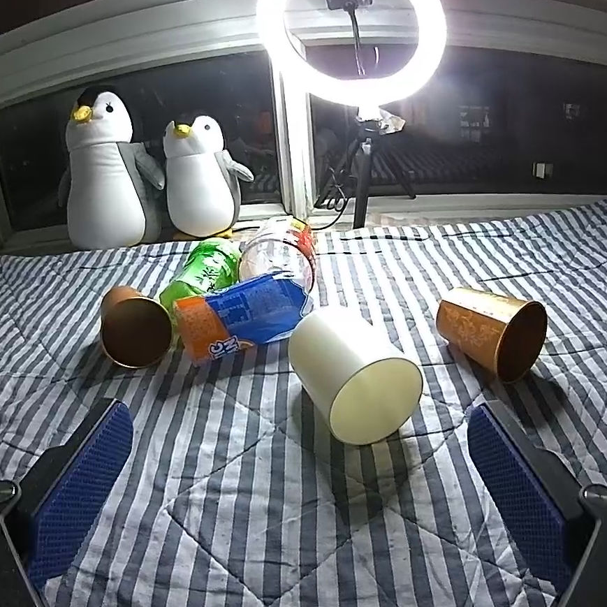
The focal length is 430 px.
A shout from the camera bounces off each object. Which of the brown cup seen at x=499, y=331 or the green bottle seen at x=209, y=271 sends its echo back quicker?
[A] the brown cup
[B] the green bottle
A
If the green bottle seen at x=209, y=271 were packed so it is in the same image column as the brown cup seen at x=499, y=331, would that mean pushing it left?
[A] yes
[B] no
B
If this image were projected onto a see-through screen, is the brown cup seen at x=499, y=331 on the right or left for viewers on the projector's side?
[A] left
[B] right
B
If a point cloud filter discards everything beyond a cutoff distance, which of the green bottle seen at x=209, y=271 or the brown cup seen at x=499, y=331 could survive while the other is cut?
[A] the green bottle
[B] the brown cup
B
If the green bottle seen at x=209, y=271 were stacked directly on top of the cream-white cup seen at x=360, y=381, which way would the green bottle seen at x=209, y=271 have to shift sideways in the image: left or right?
[A] right
[B] left
A
